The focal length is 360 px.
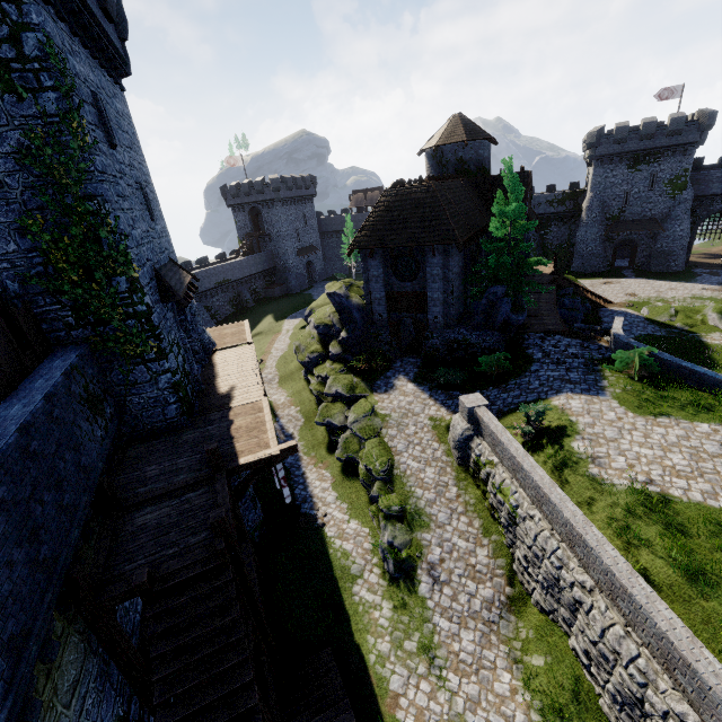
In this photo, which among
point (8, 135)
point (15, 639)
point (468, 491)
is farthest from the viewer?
point (468, 491)

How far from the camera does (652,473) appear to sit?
11.3 metres

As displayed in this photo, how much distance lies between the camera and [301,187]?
190ft

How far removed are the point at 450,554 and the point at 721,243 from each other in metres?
77.5

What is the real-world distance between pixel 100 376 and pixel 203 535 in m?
7.00

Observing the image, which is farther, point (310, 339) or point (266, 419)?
point (310, 339)

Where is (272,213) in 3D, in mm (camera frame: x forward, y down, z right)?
(55844, -22774, -13699)

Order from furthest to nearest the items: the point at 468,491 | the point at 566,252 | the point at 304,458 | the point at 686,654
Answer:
the point at 566,252 → the point at 304,458 → the point at 468,491 → the point at 686,654

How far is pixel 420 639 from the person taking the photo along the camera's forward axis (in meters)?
11.8

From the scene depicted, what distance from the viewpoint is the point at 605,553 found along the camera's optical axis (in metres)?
9.23

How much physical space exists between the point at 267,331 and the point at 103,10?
104ft

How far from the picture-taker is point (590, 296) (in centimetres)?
3175

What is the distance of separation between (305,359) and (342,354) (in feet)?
10.6

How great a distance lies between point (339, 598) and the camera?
44.0ft

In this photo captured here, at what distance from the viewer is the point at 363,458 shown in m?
17.8

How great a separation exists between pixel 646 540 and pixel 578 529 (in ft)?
5.42

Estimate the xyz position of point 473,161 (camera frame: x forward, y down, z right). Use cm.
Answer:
(2944, -1624, 915)

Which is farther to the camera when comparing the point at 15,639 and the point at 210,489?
the point at 210,489

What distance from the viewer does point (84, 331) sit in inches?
474

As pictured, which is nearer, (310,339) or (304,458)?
(304,458)

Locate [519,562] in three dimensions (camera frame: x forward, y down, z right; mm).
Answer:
(12438, 6938, 5461)

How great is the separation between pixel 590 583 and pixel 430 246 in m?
17.1

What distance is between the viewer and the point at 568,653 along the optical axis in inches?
398
